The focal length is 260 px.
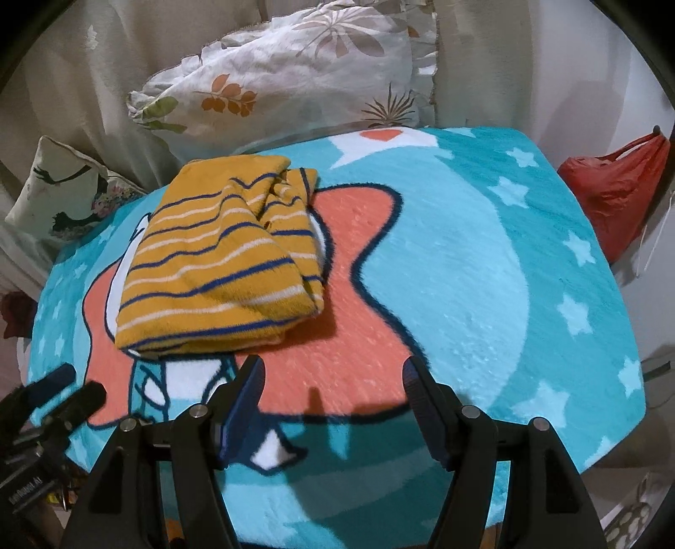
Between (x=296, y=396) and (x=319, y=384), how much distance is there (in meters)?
0.021

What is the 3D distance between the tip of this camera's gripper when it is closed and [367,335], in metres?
0.077

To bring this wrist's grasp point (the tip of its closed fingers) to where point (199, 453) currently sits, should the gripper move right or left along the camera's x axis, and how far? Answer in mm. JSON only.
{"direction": "left", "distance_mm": 38}

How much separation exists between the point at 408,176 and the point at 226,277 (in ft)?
0.752

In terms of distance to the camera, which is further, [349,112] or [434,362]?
[349,112]

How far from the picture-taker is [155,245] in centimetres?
22.0

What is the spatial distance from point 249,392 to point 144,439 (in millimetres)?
46

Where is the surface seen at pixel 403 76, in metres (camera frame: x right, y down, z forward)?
(0.101, -0.303, 0.268)

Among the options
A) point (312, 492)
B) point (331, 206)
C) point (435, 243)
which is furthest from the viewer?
point (331, 206)

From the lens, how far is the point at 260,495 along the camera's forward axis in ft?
0.496

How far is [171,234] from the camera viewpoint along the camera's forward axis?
223 millimetres

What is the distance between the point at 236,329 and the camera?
17.6cm

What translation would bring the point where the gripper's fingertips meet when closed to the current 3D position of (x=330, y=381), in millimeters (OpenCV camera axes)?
(-3, 35, 61)

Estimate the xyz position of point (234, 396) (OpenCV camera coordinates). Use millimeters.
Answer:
(-35, 39, 82)

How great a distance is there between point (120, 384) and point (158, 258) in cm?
16.8

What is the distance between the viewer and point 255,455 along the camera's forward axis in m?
0.169

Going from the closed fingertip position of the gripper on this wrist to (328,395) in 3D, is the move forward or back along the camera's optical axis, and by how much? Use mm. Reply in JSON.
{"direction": "forward", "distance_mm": 56}

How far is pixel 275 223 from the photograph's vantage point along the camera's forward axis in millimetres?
216

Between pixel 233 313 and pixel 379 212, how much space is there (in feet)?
0.570

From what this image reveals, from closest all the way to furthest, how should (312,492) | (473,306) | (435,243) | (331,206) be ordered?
(312,492), (473,306), (435,243), (331,206)

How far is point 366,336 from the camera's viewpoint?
0.201 m

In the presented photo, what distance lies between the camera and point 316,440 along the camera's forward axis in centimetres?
17.0

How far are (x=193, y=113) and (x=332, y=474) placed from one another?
46.6 centimetres

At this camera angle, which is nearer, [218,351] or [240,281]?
[240,281]

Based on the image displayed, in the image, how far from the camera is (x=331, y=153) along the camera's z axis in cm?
32.5

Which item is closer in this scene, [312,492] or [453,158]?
[312,492]

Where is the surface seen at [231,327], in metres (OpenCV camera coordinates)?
(-0.074, 0.028, 0.177)
